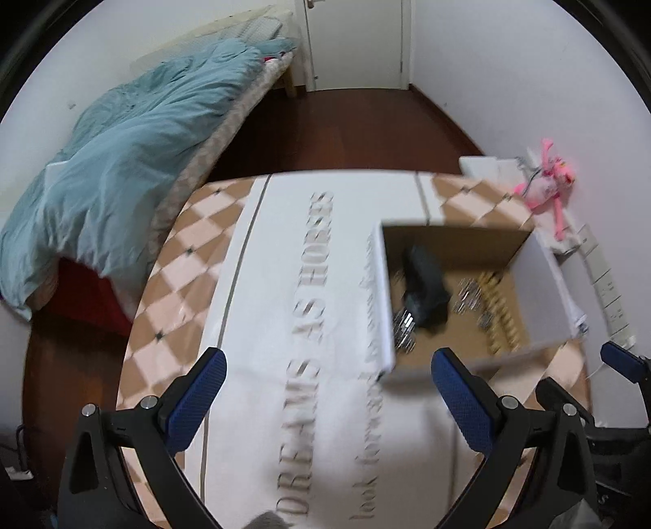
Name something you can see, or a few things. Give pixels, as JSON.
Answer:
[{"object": "teal duvet", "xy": [121, 162]}, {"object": "gold chain", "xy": [500, 309]}]

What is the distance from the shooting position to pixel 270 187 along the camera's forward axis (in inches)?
13.66

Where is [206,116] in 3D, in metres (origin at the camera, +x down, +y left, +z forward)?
(-0.369, 0.279, 0.443)

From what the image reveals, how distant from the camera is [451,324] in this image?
218 mm

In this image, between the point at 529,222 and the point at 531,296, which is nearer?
the point at 531,296

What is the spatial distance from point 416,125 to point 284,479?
1.737 m

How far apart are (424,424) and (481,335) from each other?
102 mm

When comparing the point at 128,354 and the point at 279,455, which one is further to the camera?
the point at 128,354

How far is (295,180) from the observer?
0.350m

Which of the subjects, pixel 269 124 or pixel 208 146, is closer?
pixel 208 146

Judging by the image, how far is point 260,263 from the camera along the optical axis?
27.4 cm

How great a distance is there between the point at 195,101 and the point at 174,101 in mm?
68

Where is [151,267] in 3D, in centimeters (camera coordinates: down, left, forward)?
(-1.5, 28.4, 33.2)

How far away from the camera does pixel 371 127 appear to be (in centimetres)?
130.4

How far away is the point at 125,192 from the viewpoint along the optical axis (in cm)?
25.9

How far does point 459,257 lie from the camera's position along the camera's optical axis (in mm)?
233

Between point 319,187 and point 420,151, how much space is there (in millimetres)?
1087

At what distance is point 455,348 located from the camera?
0.206m
